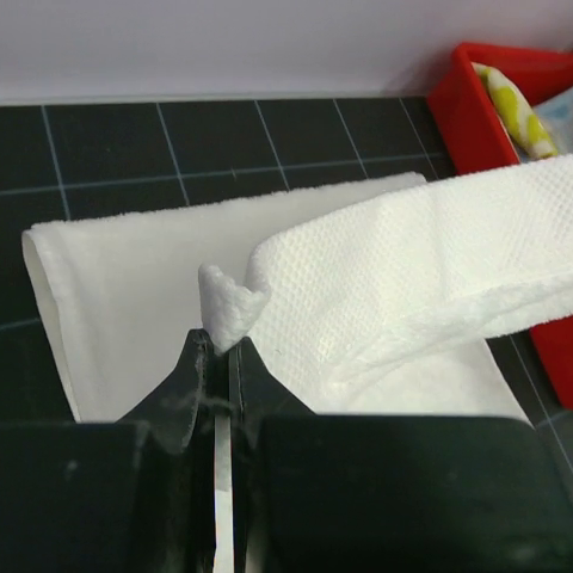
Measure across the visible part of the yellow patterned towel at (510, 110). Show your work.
Actual size ≈ 3.7 cm
Edges: (500, 118), (526, 100)
Size in pixels = √((526 - 500)² + (118 - 100)²) = 32 px
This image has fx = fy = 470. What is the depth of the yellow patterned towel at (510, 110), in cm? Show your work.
Depth = focal length × actual size / size in pixels = 470 × 3.7 / 32 = 54.3 cm
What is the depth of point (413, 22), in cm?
48.8
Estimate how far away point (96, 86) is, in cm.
42.2
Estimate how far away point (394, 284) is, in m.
0.22
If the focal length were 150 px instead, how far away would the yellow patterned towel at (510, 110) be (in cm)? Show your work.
Depth = focal length × actual size / size in pixels = 150 × 3.7 / 32 = 17.3 cm
